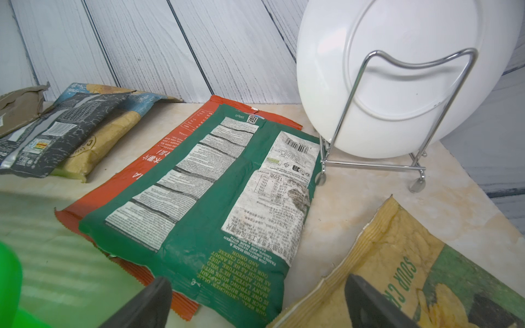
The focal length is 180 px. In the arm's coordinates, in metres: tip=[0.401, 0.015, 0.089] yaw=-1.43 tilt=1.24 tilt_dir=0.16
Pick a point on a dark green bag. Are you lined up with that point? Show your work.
Dark green bag: at (206, 221)
Spot straight below the gripper: (263, 309)
Offset right in the picture ≈ -0.052 m
Offset up in the picture ≈ 0.061 m
Picture right, in the arm's axes = (cos(yaw), sin(yaw)) = (cos(-1.43), sin(-1.43)) = (0.140, -0.990)
Picture up, in the arm's axes = (-sin(yaw), cos(yaw)) = (0.990, 0.140)
Move = offset right · picture right + offset up · picture up = -0.052 · (0.140, -0.990) + 0.061 · (0.990, 0.140) = (0.053, 0.060) m
New position = tip + move = (0.401, 0.015) + (0.053, 0.060) = (0.454, 0.075) m
Length of the move = √(0.053² + 0.060²) = 0.080 m
Lined up (within 0.02 m)? 0.080 ≥ 0.02, so no
